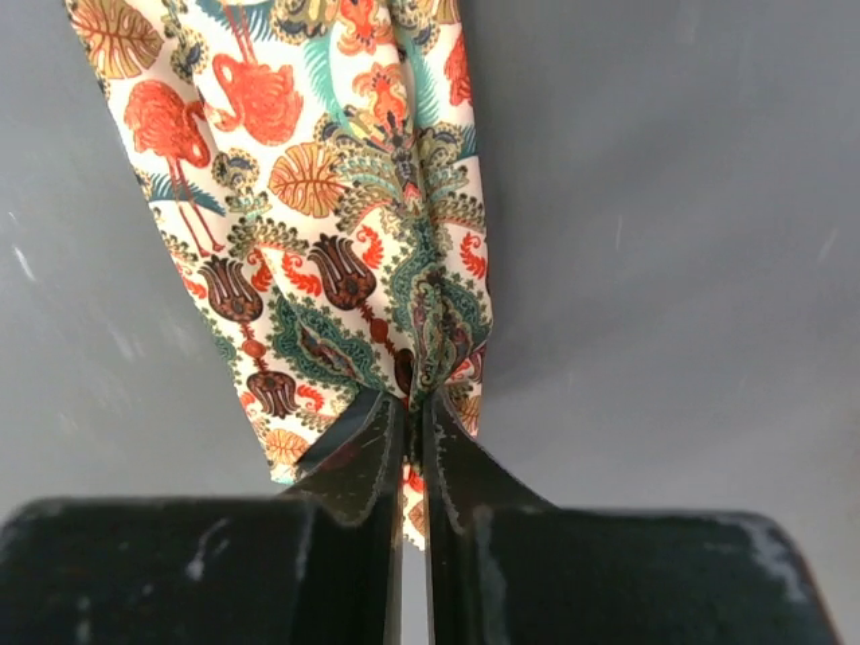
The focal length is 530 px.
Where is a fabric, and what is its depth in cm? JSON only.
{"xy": [297, 133], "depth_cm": 9.9}
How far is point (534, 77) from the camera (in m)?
0.11
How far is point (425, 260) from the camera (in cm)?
11.2
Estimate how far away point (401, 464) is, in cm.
9.1
